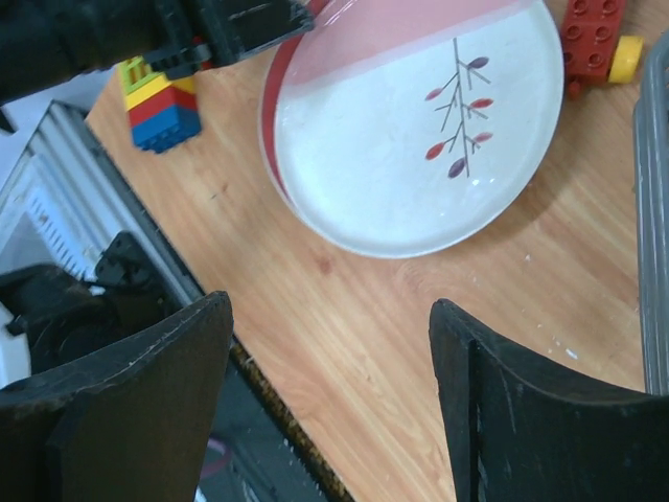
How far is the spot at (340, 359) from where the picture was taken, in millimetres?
377 mm from the camera.
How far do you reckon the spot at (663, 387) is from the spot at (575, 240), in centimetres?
The distance is about 15.9 cm.
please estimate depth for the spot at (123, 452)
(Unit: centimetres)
Around 8.1 cm.
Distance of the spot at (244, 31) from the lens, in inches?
It's about 10.9 in away.
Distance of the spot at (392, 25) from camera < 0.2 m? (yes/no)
No.
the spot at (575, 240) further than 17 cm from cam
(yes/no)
Yes.
